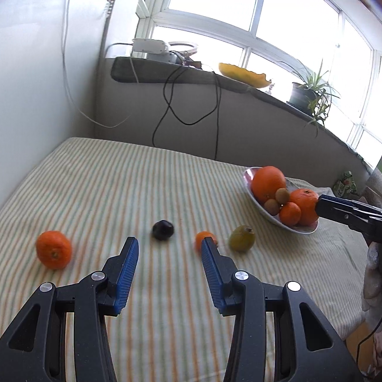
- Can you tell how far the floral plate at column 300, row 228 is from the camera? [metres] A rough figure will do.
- 0.26 m, roughly.
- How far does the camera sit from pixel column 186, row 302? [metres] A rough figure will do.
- 0.15 m or so.
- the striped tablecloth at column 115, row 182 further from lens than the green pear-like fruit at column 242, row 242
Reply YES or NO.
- YES
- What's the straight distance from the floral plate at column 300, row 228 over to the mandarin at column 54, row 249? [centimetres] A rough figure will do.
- Approximately 34 cm.
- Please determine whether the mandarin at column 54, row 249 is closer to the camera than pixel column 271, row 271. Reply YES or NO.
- YES
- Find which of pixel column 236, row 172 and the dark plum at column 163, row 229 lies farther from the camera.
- The more distant is pixel column 236, row 172.
